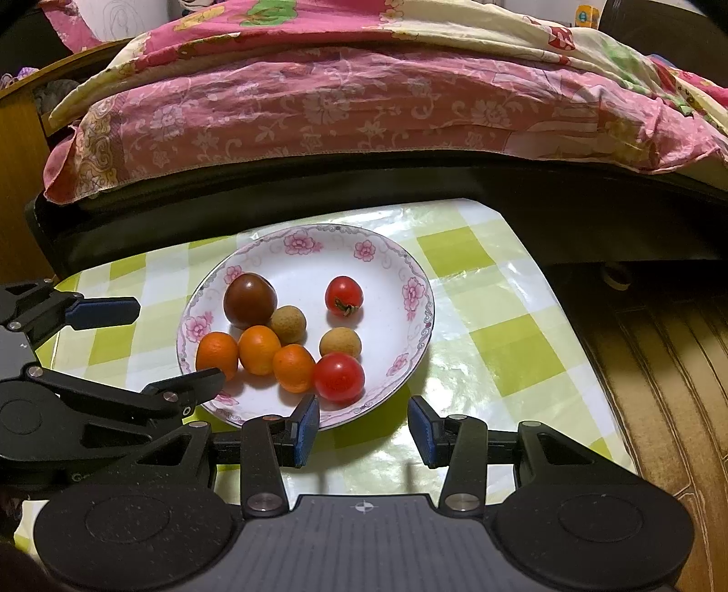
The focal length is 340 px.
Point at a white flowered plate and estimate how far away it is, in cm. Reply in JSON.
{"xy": [401, 269], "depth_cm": 24.6}
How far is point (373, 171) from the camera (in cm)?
30.5
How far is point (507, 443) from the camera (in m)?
0.090
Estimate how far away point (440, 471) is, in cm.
17.9
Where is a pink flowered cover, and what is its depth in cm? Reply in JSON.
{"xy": [364, 105], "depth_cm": 26.4}
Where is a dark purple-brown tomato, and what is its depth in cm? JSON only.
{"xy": [249, 300], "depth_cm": 22.2}
